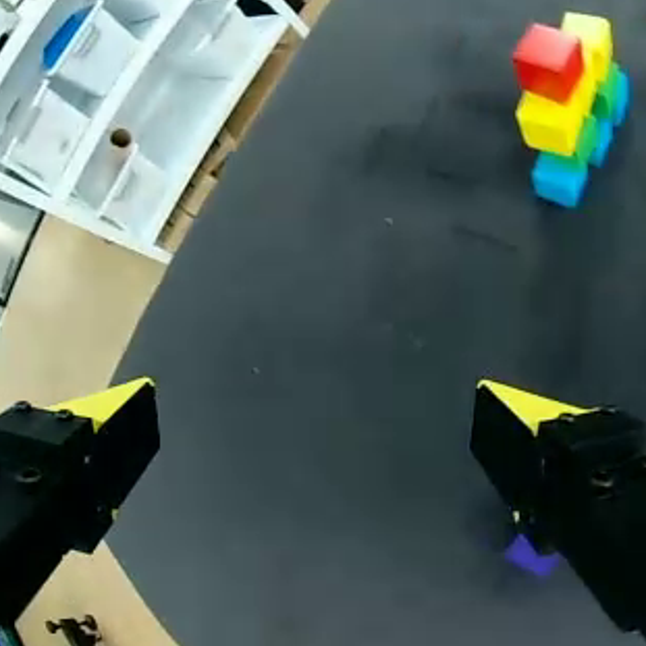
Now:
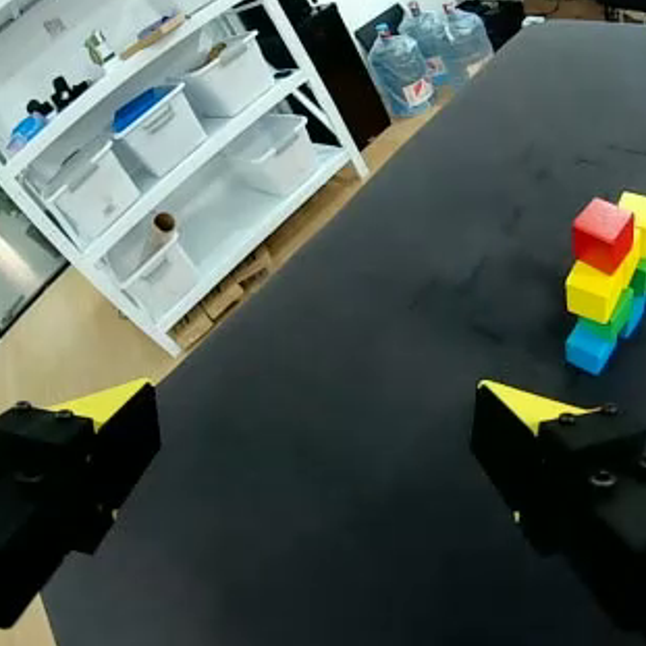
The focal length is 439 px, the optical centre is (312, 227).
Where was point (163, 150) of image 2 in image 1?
[99, 70]
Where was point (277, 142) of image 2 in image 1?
[211, 26]
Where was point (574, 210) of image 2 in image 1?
[513, 40]
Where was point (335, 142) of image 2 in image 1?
[270, 11]
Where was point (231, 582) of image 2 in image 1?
[264, 483]
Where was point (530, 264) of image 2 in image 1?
[481, 95]
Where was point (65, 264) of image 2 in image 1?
[41, 213]
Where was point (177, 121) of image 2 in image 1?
[105, 37]
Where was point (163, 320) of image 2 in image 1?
[147, 233]
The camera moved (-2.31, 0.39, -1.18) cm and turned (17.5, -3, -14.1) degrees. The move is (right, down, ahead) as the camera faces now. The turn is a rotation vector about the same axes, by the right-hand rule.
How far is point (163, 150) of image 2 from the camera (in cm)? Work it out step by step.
Same point in image 1: (99, 70)
Lens distortion: too large to triangulate
Depth ≈ 141.6 cm
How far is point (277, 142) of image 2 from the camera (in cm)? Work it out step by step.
Same point in image 1: (211, 26)
Lens distortion: too large to triangulate
Depth ≈ 174.0 cm
